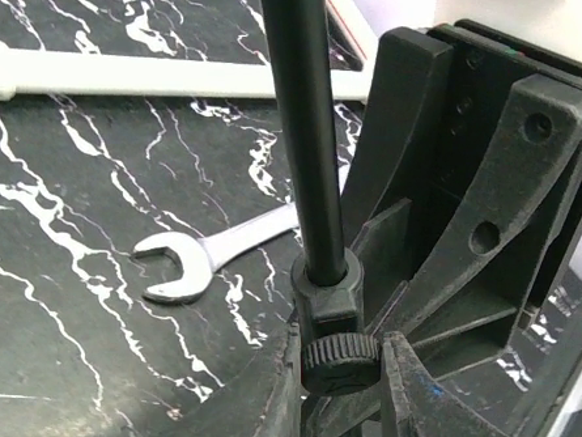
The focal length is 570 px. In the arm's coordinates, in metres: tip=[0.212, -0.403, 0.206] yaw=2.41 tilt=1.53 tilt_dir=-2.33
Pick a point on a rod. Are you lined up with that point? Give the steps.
Rod: at (309, 89)
Where the gripper would land, going straight down: (341, 342)
Error right in the image: about -0.039 m
Error up in the image: about 0.009 m
Image right, in the arm's axes = (cos(yaw), sin(yaw)) = (cos(2.41), sin(2.41)) = (-0.744, 0.668)
Image up, in the arm's axes = (-sin(yaw), cos(yaw)) = (-0.668, -0.744)
Move = error right * image right + error up * image up = -0.039 * (-0.744, 0.668) + 0.009 * (-0.668, -0.744) = (0.023, -0.033) m
Goal = tip + move = (0.212, -0.403) + (0.023, -0.033) = (0.235, -0.436) m
Length of the move = sqrt(0.023^2 + (-0.033)^2) = 0.040 m
Lined up (within 0.02 m)? 0.040 >= 0.02, so no
